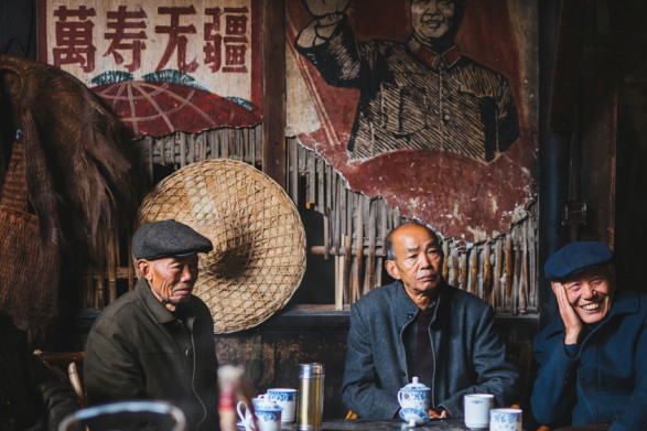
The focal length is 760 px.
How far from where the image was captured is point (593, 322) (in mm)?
4029

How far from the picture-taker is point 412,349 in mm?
4197

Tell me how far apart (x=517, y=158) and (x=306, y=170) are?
4.39ft

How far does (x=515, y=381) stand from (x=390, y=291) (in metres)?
0.85

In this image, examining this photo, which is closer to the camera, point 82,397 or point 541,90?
point 82,397

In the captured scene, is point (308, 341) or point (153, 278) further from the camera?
point (308, 341)

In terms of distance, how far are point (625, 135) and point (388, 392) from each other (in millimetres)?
2778

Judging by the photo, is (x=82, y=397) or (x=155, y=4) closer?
(x=82, y=397)

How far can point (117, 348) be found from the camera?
132 inches

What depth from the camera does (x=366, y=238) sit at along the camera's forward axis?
4808mm

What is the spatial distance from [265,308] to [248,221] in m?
0.54

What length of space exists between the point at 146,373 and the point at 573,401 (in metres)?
2.26

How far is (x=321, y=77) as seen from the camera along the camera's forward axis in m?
4.81

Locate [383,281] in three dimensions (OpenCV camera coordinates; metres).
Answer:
(0.39, 0.44, 4.99)

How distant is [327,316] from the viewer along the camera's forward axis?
4733mm

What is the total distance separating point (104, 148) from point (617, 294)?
9.80ft

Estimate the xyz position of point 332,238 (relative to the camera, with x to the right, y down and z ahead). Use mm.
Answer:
(56, 149, 4823)

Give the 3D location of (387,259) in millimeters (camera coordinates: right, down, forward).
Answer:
(377, 262, 4486)

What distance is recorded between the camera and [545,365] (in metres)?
4.09

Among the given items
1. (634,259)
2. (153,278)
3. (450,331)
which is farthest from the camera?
(634,259)

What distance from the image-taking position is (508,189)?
15.9ft

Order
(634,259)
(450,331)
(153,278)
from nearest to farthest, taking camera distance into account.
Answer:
(153,278), (450,331), (634,259)

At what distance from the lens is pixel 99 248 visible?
179 inches
